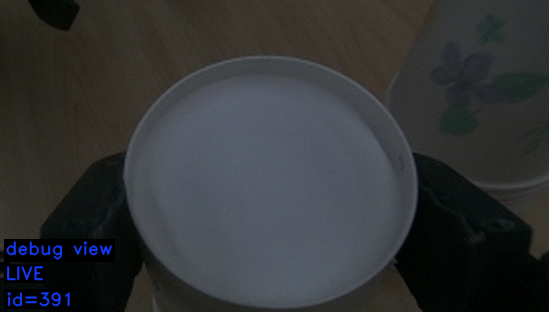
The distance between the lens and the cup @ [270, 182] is 3.1 inches.
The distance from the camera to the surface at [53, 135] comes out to 11.9 inches.
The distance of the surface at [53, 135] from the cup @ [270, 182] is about 10.8 inches.
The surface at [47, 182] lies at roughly 11.0 inches from the camera.
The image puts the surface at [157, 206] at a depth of 3.0 inches.
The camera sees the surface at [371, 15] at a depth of 14.6 inches.
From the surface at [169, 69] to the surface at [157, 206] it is 11.0 inches.
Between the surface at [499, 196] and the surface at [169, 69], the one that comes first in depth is the surface at [499, 196].
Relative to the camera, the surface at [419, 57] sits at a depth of 6.3 inches.
